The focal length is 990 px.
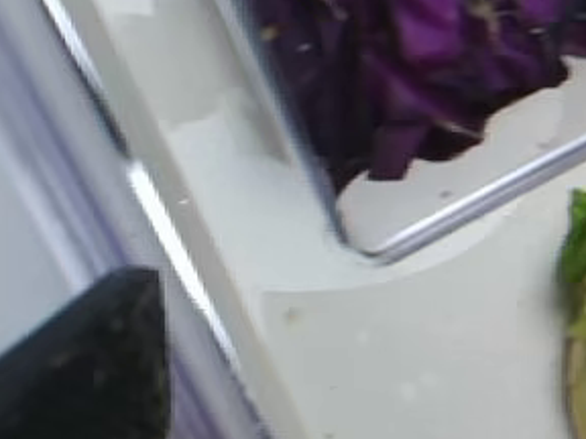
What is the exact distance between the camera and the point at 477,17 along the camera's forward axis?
0.756 feet

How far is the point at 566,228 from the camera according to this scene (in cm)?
27.2

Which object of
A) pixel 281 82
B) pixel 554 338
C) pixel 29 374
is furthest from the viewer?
pixel 554 338

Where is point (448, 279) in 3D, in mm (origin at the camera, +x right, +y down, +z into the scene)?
(41, 16, 266)

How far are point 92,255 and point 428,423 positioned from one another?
0.332ft

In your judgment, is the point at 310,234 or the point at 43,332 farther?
the point at 310,234

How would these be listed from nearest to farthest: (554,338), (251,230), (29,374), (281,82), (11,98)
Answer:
1. (29,374)
2. (281,82)
3. (11,98)
4. (251,230)
5. (554,338)

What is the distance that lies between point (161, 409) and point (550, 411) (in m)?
0.19

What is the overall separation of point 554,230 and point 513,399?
49 mm

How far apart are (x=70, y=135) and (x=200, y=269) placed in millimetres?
44

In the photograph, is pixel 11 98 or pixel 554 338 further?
pixel 554 338

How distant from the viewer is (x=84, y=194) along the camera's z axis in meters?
0.24

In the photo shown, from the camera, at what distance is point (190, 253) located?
24.3cm

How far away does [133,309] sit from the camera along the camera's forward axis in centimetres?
11.2

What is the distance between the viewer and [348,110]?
8.43 inches

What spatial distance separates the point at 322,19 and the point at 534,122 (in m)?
0.08

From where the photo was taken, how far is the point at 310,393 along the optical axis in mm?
264

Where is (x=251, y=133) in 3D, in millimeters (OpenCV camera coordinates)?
(-10, -21, 241)

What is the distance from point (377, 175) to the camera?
8.65 inches

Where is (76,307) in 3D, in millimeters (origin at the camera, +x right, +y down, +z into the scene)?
(-22, 9, 110)

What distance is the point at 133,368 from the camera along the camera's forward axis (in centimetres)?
11.3

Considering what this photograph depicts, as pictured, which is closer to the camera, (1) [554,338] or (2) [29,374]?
(2) [29,374]
